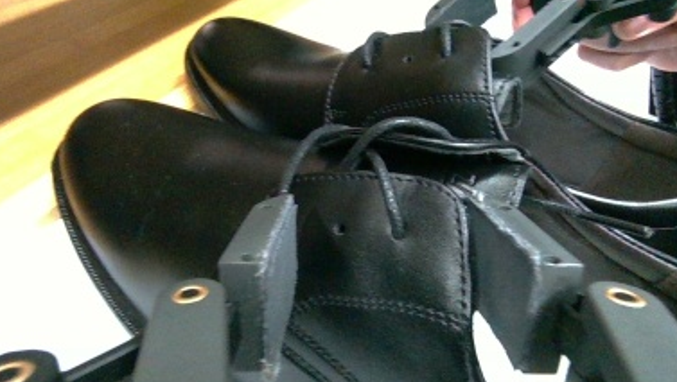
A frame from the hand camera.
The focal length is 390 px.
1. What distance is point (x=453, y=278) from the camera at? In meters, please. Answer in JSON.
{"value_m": 0.085}
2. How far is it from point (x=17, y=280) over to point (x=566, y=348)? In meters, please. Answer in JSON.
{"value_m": 0.214}
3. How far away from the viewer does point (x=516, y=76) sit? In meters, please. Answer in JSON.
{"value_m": 0.159}
